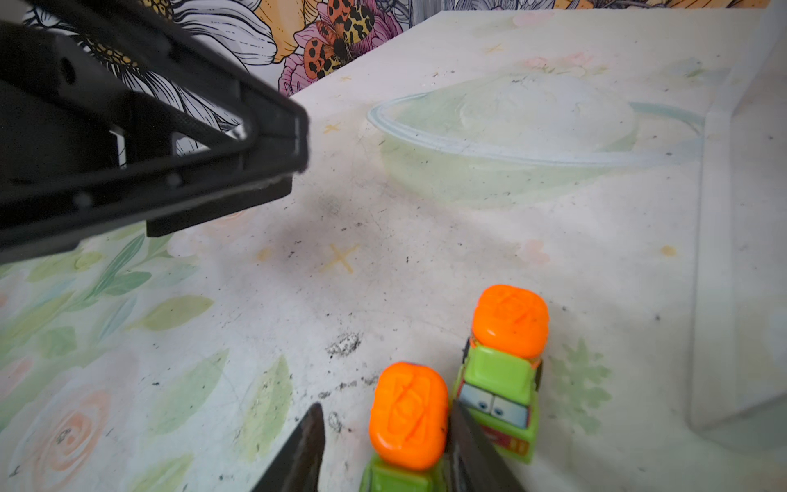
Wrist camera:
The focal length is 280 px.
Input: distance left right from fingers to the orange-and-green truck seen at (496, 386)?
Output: right 1.4in
